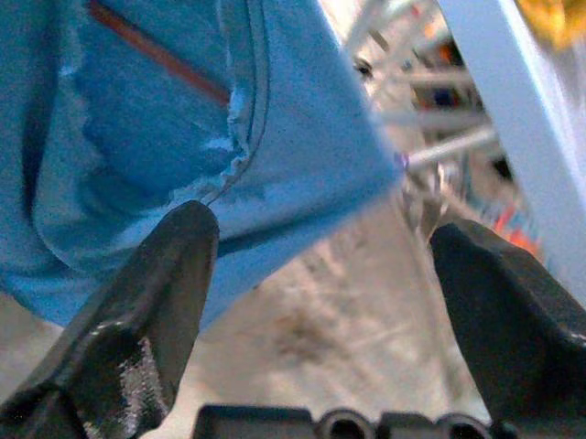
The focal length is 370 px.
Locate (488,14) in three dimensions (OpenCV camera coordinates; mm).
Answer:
(162, -168, 306)

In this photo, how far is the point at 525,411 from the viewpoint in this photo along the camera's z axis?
6.8cm

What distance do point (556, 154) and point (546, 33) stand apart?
0.376ft

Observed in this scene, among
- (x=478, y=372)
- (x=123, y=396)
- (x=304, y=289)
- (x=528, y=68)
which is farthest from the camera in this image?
(x=304, y=289)

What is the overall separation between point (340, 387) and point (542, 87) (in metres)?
0.949

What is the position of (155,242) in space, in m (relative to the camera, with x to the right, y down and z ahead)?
(-0.028, 0.005, 0.076)

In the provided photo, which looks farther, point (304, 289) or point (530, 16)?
point (304, 289)

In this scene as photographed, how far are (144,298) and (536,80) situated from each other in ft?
1.191

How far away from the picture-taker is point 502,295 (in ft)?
0.236

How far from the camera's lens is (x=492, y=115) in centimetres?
33.8

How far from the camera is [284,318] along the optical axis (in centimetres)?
97.1

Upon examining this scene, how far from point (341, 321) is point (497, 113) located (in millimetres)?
874

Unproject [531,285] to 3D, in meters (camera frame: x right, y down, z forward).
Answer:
(0.044, 0.013, 0.068)

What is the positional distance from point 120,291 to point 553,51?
44.5cm

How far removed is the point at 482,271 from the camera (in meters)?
0.079

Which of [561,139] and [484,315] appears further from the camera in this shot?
[561,139]

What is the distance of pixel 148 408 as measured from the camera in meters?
0.065

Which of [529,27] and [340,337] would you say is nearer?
[529,27]

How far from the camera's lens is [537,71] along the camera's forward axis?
32.2cm

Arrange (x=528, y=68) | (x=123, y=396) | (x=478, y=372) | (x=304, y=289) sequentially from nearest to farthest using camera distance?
(x=123, y=396)
(x=478, y=372)
(x=528, y=68)
(x=304, y=289)

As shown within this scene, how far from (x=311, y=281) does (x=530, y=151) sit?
784mm

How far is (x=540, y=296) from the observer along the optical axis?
0.215 ft

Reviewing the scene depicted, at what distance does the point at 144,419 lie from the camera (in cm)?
6.5
